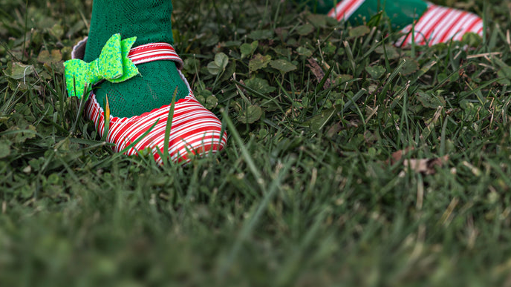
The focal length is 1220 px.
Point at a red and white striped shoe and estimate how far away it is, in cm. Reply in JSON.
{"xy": [157, 121], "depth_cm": 79.0}
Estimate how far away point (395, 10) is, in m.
0.933
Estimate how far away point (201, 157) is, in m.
0.755
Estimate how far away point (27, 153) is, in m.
0.775
